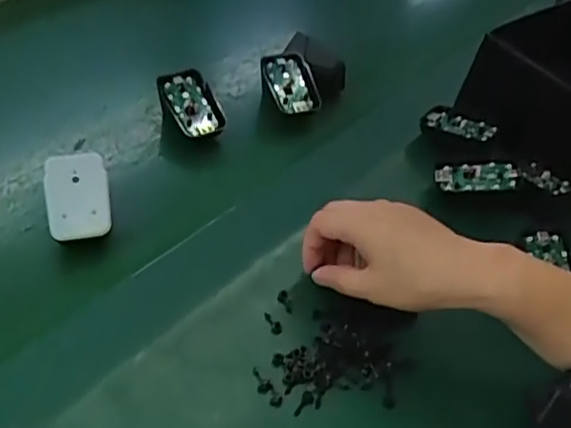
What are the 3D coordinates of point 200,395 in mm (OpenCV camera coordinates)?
(-52, 112, 394)

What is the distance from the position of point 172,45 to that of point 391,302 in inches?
28.30

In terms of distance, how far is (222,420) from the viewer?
1.274 ft

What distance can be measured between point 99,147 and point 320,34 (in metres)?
0.22

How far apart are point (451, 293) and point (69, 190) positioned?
0.883ft

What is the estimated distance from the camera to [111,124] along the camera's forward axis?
552mm

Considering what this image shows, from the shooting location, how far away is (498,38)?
1.733ft

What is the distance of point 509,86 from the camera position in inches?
21.86

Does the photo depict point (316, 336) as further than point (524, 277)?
Yes

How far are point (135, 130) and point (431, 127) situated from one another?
0.855ft

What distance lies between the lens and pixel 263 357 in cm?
41.8

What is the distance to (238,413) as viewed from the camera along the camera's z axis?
0.39 m

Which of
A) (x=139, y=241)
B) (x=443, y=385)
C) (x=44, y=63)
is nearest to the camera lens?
(x=443, y=385)

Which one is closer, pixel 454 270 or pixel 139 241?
pixel 454 270

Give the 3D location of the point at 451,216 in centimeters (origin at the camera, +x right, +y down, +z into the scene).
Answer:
(13.3, 0.2, 51.7)

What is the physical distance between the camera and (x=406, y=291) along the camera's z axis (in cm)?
39.0

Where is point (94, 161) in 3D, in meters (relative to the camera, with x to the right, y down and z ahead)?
(-0.141, -0.039, 0.467)

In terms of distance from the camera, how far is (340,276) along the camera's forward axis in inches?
16.77

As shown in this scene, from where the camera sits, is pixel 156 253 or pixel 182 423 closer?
pixel 182 423

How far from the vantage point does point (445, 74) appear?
76.0 cm

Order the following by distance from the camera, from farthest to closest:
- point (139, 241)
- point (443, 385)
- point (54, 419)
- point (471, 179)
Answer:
point (471, 179) → point (139, 241) → point (443, 385) → point (54, 419)

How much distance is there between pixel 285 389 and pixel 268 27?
0.43 m

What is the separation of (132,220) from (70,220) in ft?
0.15
